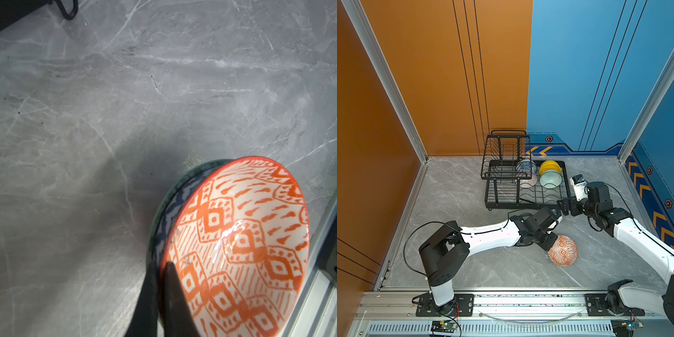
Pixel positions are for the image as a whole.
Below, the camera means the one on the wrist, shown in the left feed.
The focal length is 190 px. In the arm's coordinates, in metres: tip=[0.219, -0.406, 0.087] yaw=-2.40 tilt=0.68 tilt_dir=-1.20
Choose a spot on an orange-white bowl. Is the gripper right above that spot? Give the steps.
Orange-white bowl: at (239, 242)
Where the gripper would land: (136, 242)
Gap right in the image ≈ 0.071 m
Gap up in the image ≈ 0.004 m
Image right, in the arm's axes = (cos(yaw), sin(yaw)) = (cos(-2.40), sin(-2.40)) = (-0.737, -0.675)
Image up, in the arm's axes = (-sin(yaw), cos(yaw)) = (0.675, -0.737)
Move = gap right × image right + gap up × image up = 0.071 × (-0.737, -0.675) + 0.004 × (0.675, -0.737) = (-0.050, -0.051) m
Goal = tip + move = (0.219, -0.406) + (-0.050, -0.051) = (0.169, -0.457) m
Length of the move = √((-0.050)² + (-0.051)²) = 0.071 m
Lined up (within 0.02 m)? 0.071 ≥ 0.02, so no
